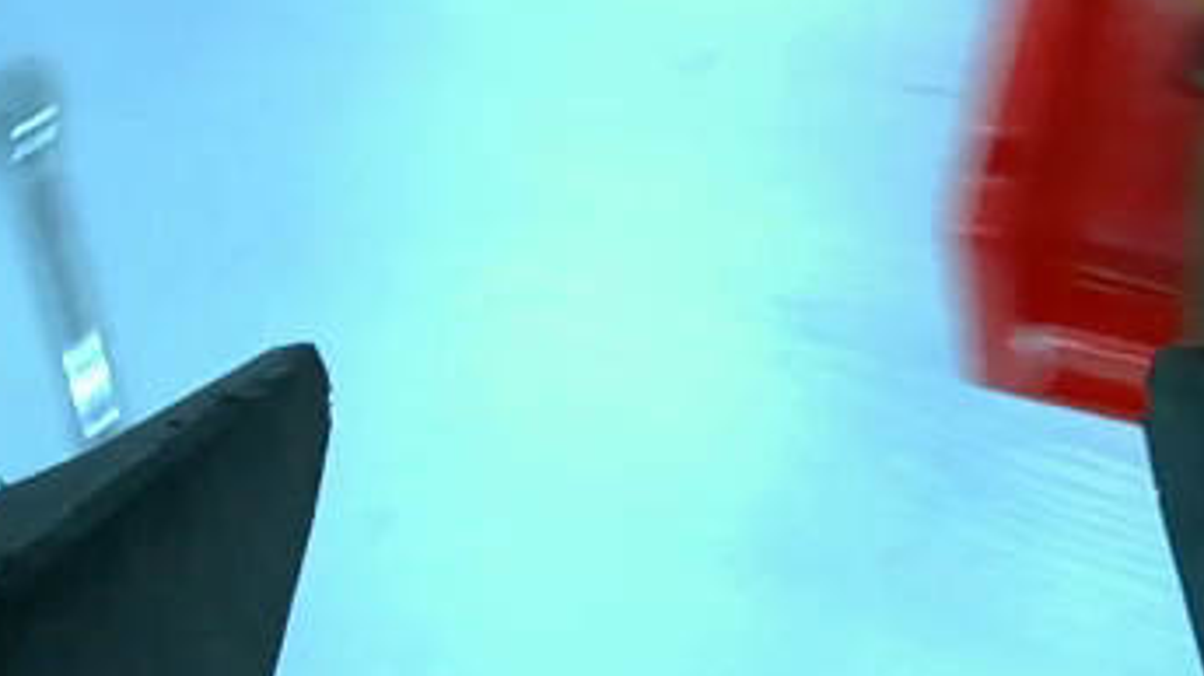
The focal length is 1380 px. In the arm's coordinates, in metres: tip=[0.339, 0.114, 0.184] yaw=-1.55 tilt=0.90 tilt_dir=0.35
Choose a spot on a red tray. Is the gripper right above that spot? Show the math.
Red tray: pixel (1086, 257)
Spot straight below the gripper: (1005, 273)
Error right in the picture ≈ 0.008 m
Error up in the picture ≈ -0.001 m
Picture right, in the arm's axes = (cos(yaw), sin(yaw)) = (cos(-1.55), sin(-1.55)) = (0.021, -1.000)
Picture up, in the arm's axes = (-sin(yaw), cos(yaw)) = (1.000, 0.021)
Move = error right · picture right + error up · picture up = 0.008 · (0.021, -1.000) + (-0.001) · (1.000, 0.021) = (-0.001, -0.008) m
Goal = tip + move = (0.339, 0.114) + (-0.001, -0.008) = (0.338, 0.106) m
Length of the move = √((-0.001)² + (-0.008)²) = 0.008 m
Lined up (within 0.02 m)? 0.008 < 0.02, so yes
